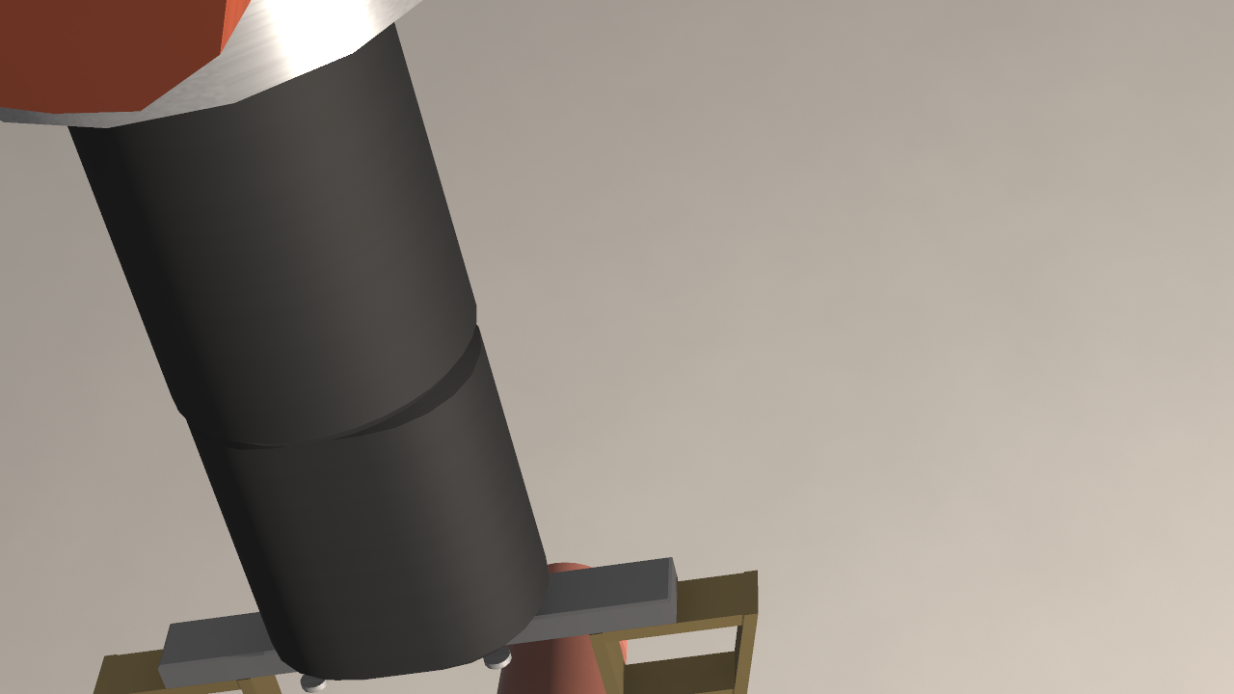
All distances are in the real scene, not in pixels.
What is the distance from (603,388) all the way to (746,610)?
1.898ft

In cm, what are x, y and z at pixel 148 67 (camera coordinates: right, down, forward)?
(-6.3, -3.8, 34.0)

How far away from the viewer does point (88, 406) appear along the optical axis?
1025mm

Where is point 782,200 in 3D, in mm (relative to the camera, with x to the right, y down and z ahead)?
(71, -63, 1080)

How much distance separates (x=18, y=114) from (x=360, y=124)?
5.2 cm

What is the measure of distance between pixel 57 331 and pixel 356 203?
684 millimetres

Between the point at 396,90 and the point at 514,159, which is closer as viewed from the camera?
the point at 396,90

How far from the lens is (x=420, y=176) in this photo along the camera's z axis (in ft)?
1.31

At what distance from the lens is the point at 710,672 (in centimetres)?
46.9

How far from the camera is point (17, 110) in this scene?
36.1cm

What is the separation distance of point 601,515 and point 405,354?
59.9 cm

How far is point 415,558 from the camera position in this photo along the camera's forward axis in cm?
42.9

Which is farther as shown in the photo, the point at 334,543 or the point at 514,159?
the point at 514,159

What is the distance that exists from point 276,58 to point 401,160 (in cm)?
4.4

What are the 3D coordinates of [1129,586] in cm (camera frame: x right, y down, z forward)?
(20.1, 9.4, 98.3)

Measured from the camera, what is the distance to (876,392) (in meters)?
1.03

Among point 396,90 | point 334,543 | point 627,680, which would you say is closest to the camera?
point 396,90

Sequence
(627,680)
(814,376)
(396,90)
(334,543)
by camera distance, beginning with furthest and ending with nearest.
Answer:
(814,376)
(627,680)
(334,543)
(396,90)

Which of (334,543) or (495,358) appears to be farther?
(495,358)

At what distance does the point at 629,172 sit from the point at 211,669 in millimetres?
643

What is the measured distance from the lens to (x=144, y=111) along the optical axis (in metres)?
0.35

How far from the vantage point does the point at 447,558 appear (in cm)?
43.1

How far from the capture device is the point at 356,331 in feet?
1.30
